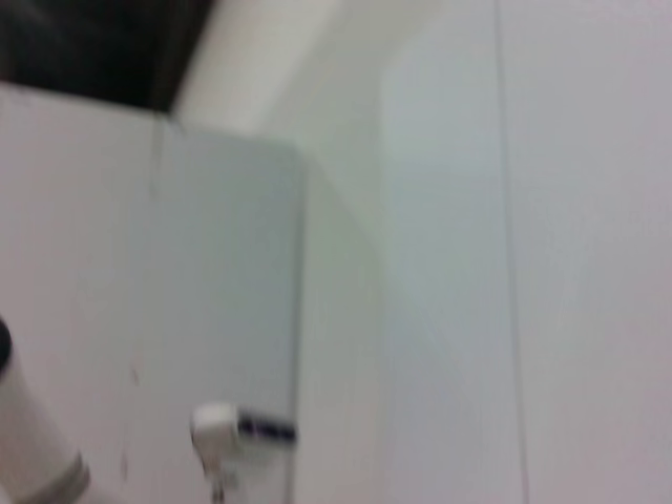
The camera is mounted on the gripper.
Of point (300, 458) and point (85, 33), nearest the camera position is point (300, 458).
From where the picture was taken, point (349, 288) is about 113 centimeters away.
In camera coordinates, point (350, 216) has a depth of 114 centimeters.
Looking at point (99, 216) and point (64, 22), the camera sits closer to point (99, 216).
